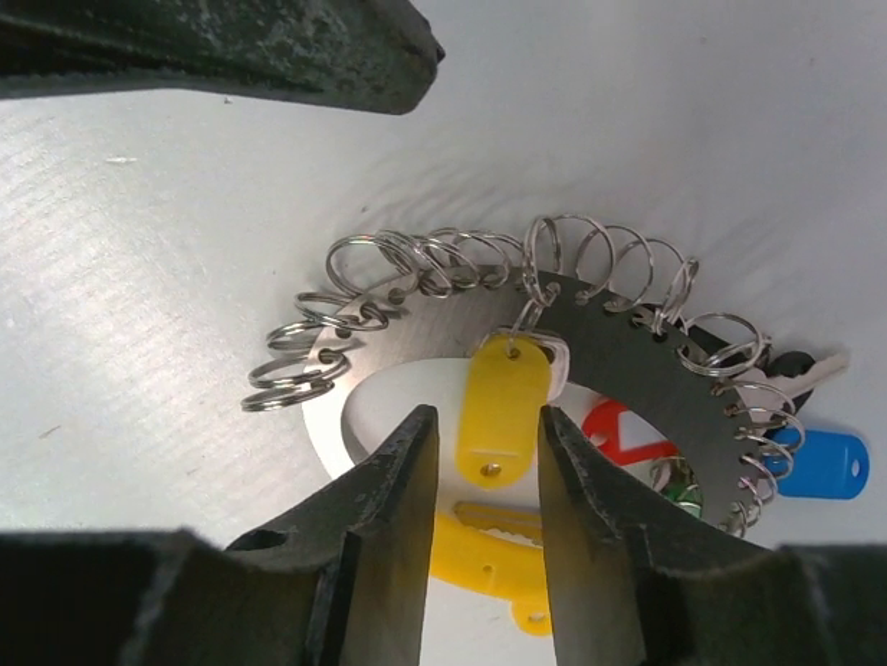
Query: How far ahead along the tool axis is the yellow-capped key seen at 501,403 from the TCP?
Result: 0.4 inches
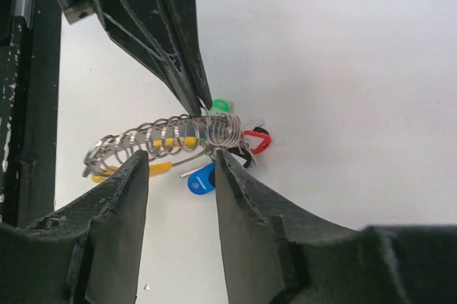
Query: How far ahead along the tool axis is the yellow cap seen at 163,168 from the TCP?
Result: 2.9 inches
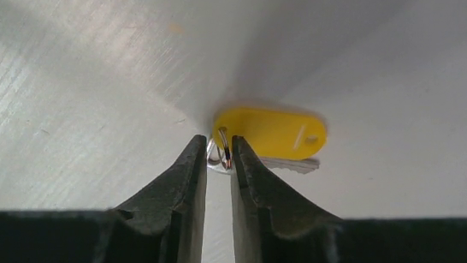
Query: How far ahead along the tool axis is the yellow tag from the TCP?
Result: 0.2 inches
